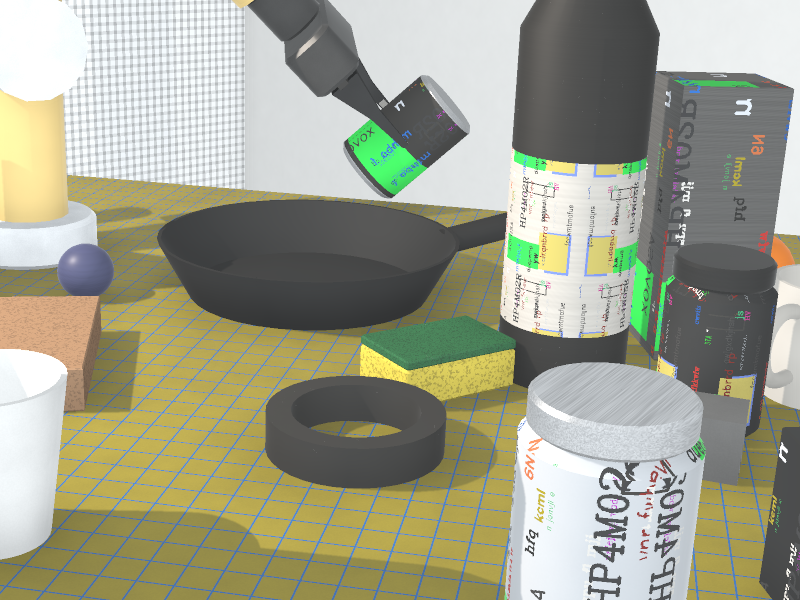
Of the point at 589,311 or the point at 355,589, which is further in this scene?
the point at 589,311

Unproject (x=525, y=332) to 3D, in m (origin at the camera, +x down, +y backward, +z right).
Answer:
(0.021, -0.823, 0.083)

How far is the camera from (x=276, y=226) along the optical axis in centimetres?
109.7

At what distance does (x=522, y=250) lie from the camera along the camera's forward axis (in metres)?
0.81

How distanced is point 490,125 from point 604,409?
3444 mm

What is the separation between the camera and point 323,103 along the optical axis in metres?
4.45

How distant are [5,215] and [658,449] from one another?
723 millimetres

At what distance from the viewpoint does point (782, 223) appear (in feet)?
10.42

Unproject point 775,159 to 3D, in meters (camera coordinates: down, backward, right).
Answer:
(-0.096, -0.852, 0.256)

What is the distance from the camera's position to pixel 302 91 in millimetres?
4524

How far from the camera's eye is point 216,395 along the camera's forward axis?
799mm

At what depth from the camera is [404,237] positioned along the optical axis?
1073 millimetres

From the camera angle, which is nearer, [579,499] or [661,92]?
[579,499]

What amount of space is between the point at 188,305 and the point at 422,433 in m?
0.33

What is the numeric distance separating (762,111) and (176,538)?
483mm

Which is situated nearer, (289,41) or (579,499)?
(579,499)

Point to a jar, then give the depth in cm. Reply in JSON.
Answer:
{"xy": [720, 322], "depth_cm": 73.0}

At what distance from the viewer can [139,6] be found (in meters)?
4.38
